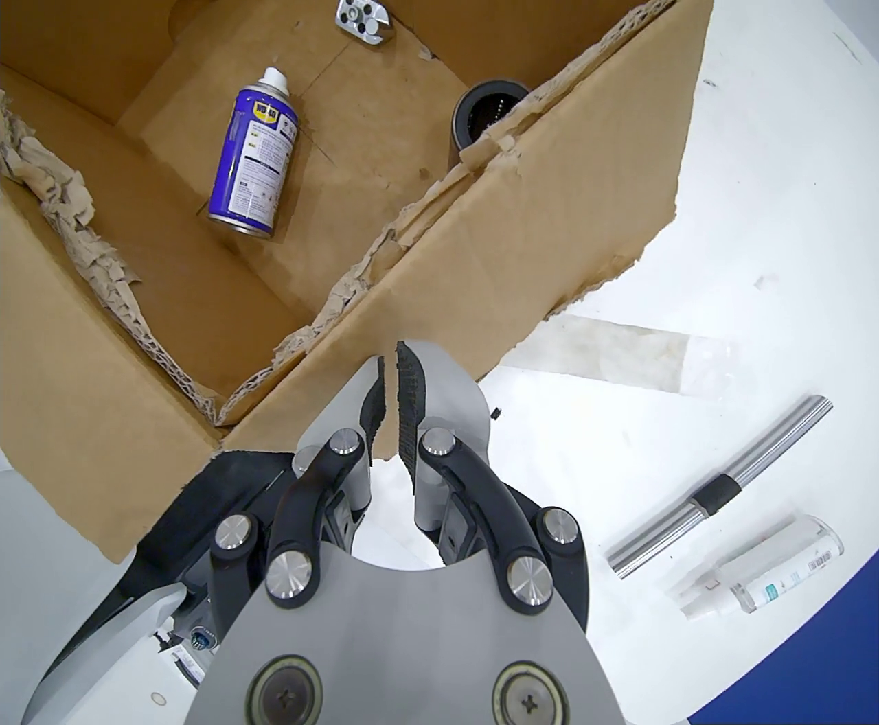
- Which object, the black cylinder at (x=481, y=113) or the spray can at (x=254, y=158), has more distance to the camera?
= spray can
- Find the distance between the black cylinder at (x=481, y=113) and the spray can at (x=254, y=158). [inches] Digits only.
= 6.1
